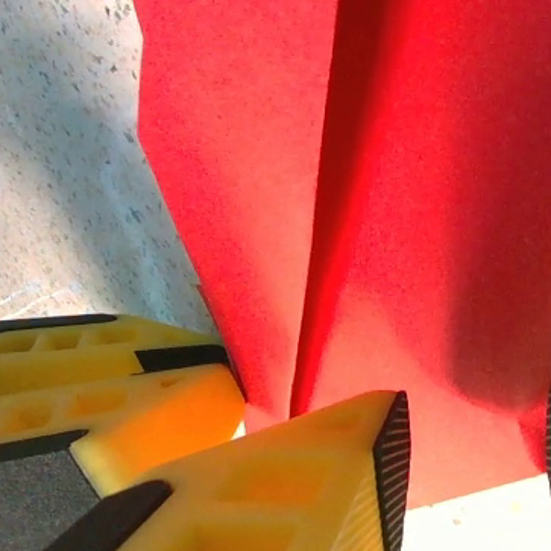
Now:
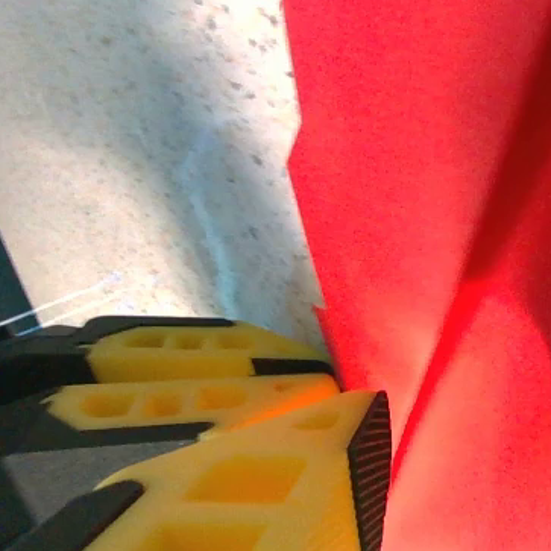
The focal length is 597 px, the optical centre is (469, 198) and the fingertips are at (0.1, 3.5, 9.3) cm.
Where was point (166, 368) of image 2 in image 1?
[34, 373]
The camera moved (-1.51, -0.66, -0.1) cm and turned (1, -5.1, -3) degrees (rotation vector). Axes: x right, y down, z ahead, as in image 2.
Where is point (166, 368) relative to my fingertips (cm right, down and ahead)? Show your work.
Match in image 1: (34, 373)
Lens distortion: small
With the camera's turn undone = (34, 373) rotated by (-1, 5.1, 3) degrees = (101, 353)
Disparity in x = 101 − 166 = -65 px
Pixels from centre = 101 − 469 = -368 px
Depth = (focal length × move right − pixels from centre × move ahead) / disparity = (597 × (-1.51) − (-368) × (-0.1)) / (-65) = (-901.47 − 36.8) / (-65) = -938.27 / (-65) = 14.4 cm
Right of the camera = (x − centre x) × depth / focal length = (166 − 469) × 14.4 / 597 = -7.3 cm
Down from the camera = (y − centre y) × depth / focal length = (368 − 198) × 14.4 / 597 = 4.1 cm
Offset = (right, down, depth) − fingertips = (-7.3, 4.1, 14.4) − (0.1, 3.5, 9.3) = (-7.4, 0.6, 5.1) cm
Between the fingers? no
